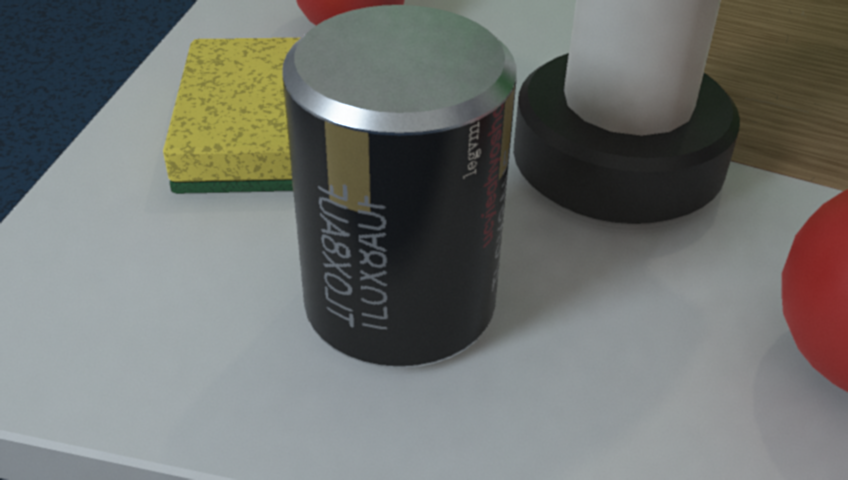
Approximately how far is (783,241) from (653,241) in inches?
2.18

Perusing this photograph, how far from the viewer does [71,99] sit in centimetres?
199.2

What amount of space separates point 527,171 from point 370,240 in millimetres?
138

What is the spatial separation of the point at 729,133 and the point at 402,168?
183 mm

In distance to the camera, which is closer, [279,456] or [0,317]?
[279,456]

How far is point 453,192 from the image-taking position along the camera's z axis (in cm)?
29.1

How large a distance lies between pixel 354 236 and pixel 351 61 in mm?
55

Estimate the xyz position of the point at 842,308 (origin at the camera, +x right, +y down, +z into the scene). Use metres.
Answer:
(0.133, 0.022, 0.301)

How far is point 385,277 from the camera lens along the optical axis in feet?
1.015

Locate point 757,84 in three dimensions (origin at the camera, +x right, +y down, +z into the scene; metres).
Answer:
(0.174, -0.081, 0.494)

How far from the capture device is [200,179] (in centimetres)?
41.2

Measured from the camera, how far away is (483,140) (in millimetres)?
286

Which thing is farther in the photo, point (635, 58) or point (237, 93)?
point (237, 93)

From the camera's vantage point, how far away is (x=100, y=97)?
78.71 inches

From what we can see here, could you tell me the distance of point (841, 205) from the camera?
31.7 cm

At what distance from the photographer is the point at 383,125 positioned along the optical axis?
0.272 metres

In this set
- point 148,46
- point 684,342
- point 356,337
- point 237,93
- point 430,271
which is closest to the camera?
point 430,271

